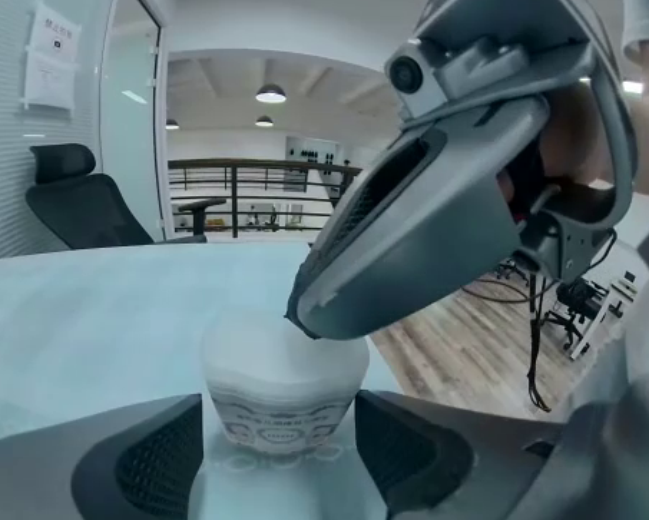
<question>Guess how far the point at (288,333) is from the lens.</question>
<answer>0.09 m</answer>
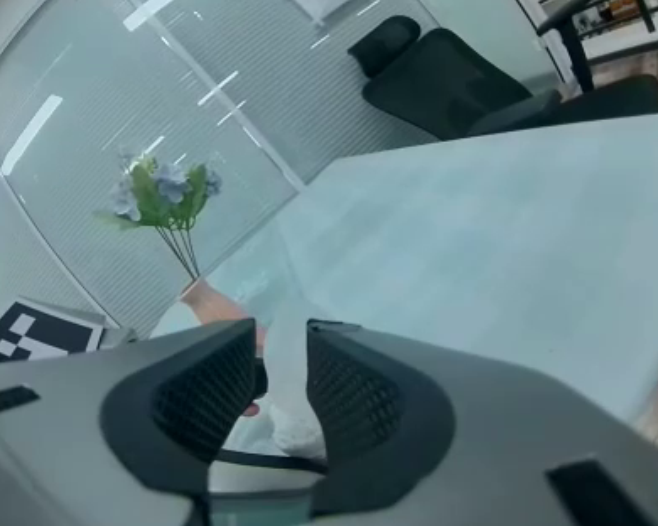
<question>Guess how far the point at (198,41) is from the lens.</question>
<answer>0.67 m</answer>
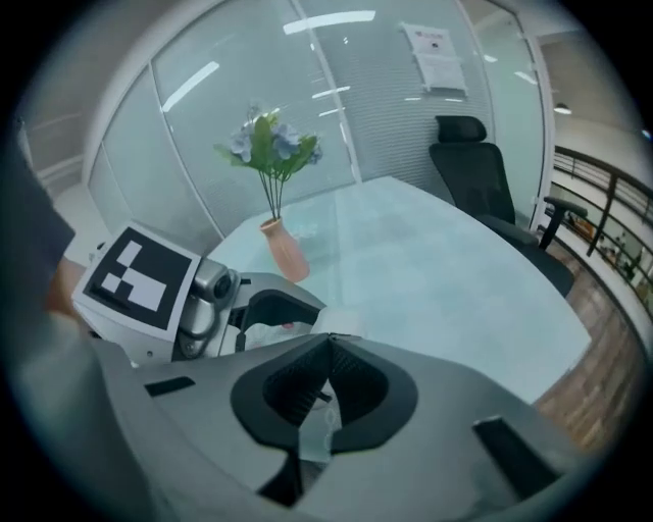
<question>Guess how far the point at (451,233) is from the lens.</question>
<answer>0.28 m</answer>
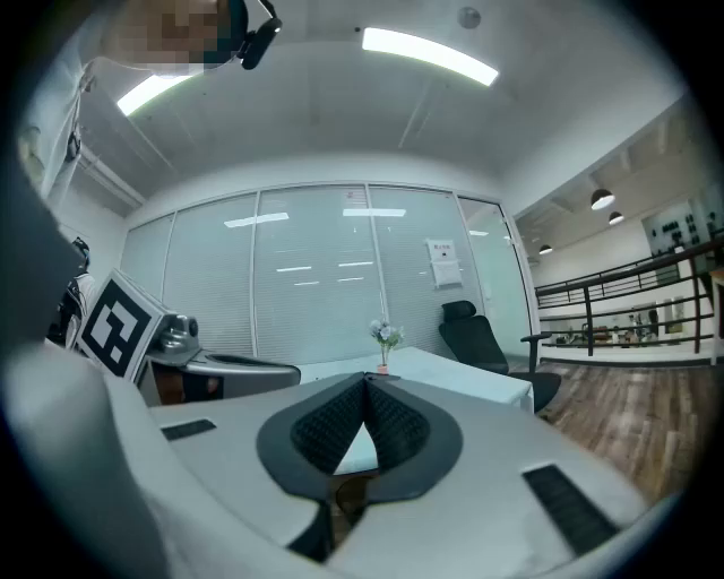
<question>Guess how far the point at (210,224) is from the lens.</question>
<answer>1.32 m</answer>
